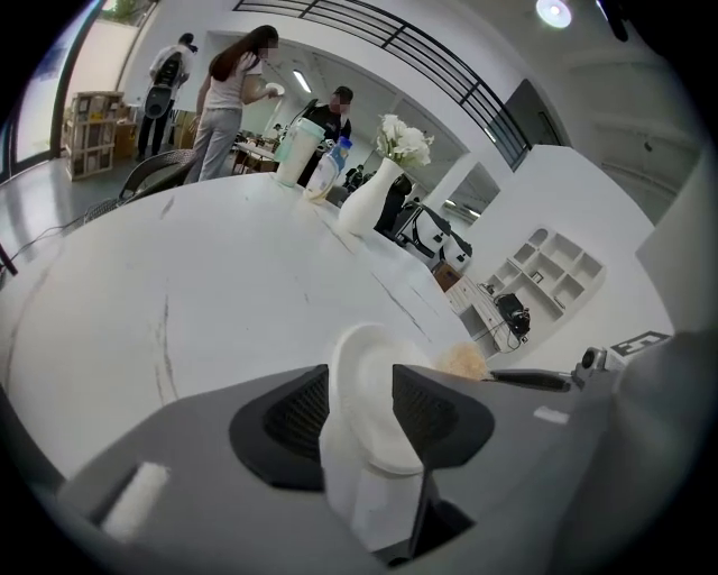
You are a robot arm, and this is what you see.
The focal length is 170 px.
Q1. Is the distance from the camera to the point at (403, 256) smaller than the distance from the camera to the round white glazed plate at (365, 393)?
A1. no

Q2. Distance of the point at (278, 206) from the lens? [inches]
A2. 12.3 in

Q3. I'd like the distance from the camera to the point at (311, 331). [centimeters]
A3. 15.5 cm

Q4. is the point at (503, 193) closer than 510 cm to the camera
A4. yes

